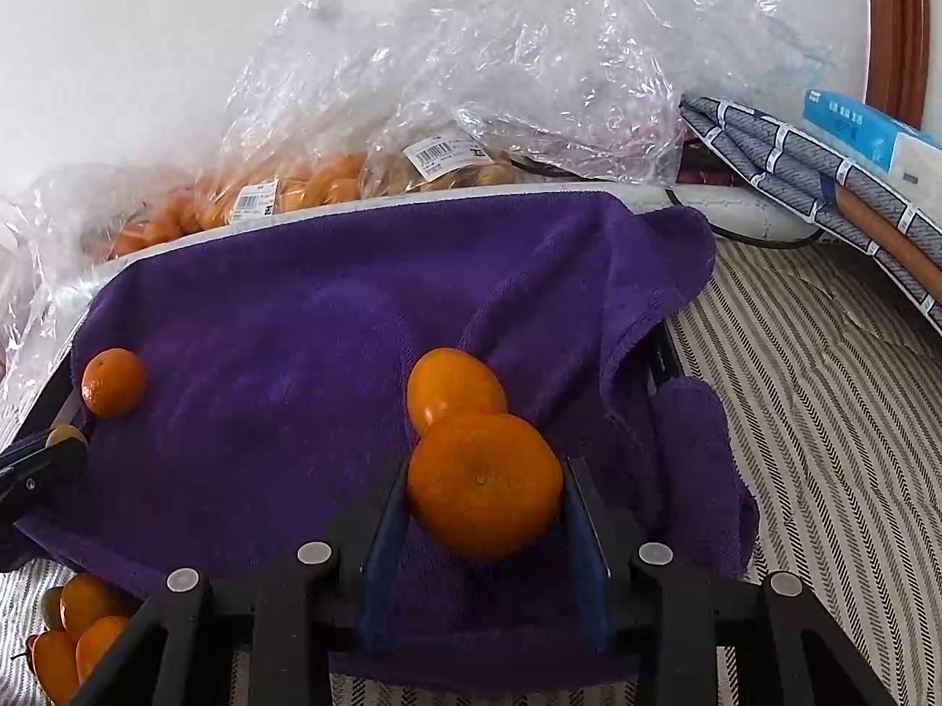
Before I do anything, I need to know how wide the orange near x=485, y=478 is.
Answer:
Approx. 3.7 cm
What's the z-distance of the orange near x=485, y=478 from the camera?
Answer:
Approx. 10.2 cm
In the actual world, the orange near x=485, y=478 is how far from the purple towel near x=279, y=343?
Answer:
Approx. 15.2 cm
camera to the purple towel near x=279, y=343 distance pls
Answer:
Approx. 20.9 cm
